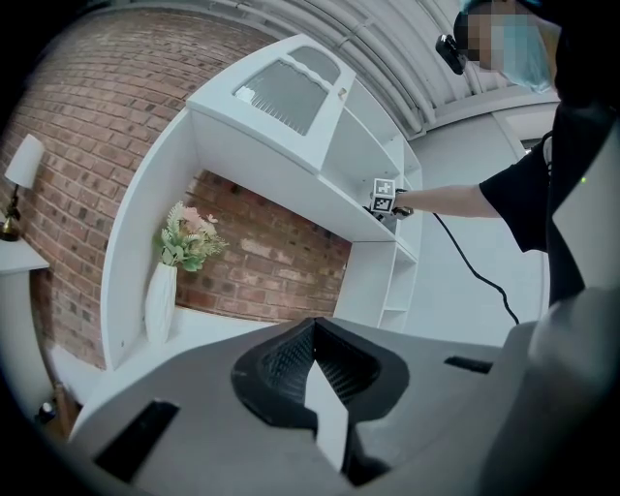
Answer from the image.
Compare the depth of pixel <311, 226> and pixel <202, 315>; which is closer to the camera? Answer: pixel <202, 315>
Where along the depth axis is pixel <386, 241>, counting from the camera in cm? Round it. Answer: 56 cm
Measure pixel <189, 221> to pixel <333, 220>, straight line. (Unit: cm) Round it. Answer: 44 cm
how far away is pixel <333, 220> from the camera in this shot
(Unit: cm) Round it. Answer: 52 cm
